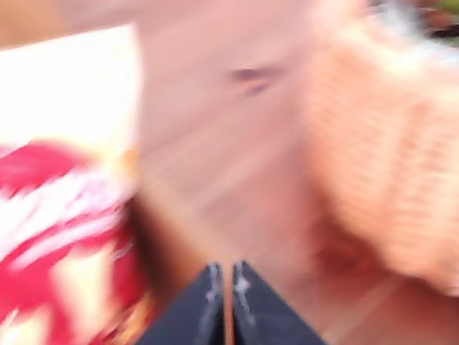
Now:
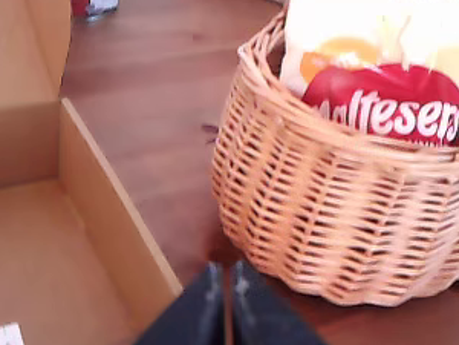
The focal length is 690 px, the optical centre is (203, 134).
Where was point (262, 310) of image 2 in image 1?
on the gripper
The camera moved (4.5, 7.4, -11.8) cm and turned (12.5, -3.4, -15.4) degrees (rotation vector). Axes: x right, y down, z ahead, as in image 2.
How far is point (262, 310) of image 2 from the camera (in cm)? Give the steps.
Same point in image 1: it moves with the camera, so can't triangulate
Depth ≈ 10.8 cm
